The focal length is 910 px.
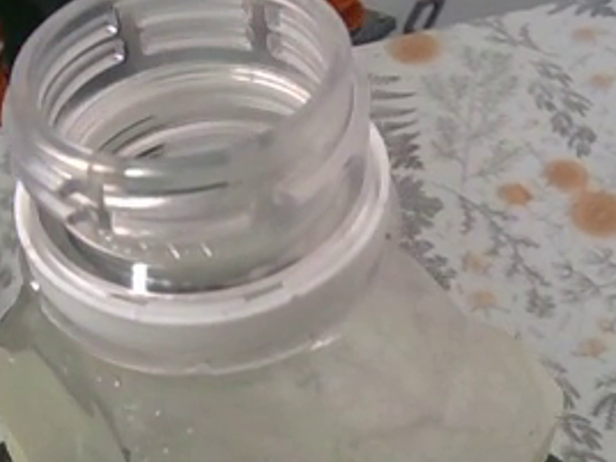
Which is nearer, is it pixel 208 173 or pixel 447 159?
pixel 208 173

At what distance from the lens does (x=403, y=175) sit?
0.63 metres

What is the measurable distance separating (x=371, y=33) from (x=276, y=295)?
30.04 inches

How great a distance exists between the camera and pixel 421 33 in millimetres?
737

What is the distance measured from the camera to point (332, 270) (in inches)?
2.73

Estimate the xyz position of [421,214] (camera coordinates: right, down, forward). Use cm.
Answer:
(7.4, -1.0, 59.8)

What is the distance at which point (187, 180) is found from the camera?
0.06 metres

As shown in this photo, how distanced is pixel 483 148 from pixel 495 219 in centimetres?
7.0

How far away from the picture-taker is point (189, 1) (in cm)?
7.9

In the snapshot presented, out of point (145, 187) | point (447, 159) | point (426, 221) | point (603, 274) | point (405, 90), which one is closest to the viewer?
point (145, 187)

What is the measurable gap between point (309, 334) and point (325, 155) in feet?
0.05

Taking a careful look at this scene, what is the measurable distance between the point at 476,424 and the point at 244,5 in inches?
1.66

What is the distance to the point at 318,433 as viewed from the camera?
2.85 inches

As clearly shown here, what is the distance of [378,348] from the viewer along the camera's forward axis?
0.252 feet

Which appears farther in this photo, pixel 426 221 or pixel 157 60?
pixel 426 221

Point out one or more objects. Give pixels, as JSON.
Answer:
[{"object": "transparent bottle", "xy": [265, 460]}]

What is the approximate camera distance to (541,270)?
0.56 meters

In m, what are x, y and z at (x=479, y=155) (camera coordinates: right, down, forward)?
(0.118, -0.051, 0.634)
